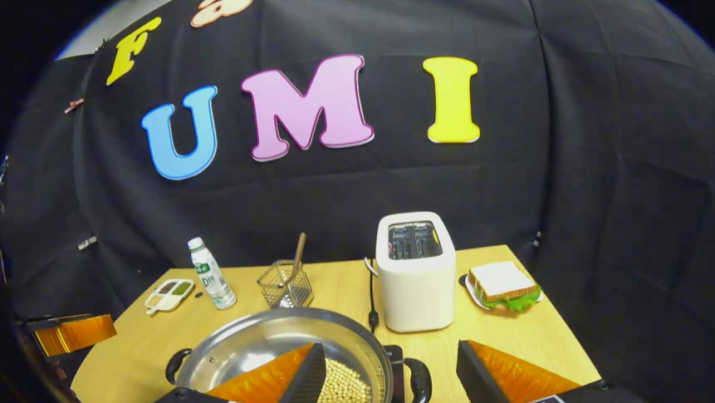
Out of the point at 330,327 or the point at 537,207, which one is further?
the point at 537,207

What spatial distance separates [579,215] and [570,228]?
0.210 feet

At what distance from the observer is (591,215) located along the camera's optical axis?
0.571m

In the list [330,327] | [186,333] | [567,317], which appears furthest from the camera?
[567,317]

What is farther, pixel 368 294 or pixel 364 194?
pixel 364 194

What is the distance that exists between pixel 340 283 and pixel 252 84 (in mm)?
710

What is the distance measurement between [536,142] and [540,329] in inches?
26.50

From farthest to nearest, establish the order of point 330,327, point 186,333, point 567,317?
point 567,317
point 186,333
point 330,327

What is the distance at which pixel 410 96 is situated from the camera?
27.63 inches

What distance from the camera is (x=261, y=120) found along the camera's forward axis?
742 millimetres

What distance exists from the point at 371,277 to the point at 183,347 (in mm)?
503

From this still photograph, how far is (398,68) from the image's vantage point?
677 mm

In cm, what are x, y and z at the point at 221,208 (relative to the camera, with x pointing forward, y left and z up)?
(83.6, 47.4, -1.3)

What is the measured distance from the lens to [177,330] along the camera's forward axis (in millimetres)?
471

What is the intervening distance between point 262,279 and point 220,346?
0.228 m

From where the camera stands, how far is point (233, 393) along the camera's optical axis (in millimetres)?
73

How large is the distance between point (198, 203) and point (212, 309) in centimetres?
44.5

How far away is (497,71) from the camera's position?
651 mm

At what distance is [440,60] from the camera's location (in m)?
0.657

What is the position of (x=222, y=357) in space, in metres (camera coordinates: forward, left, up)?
(0.288, 0.210, -0.247)

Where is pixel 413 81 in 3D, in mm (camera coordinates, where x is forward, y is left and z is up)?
(687, -148, 398)

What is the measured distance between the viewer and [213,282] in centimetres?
54.3

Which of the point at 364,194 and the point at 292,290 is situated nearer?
the point at 292,290
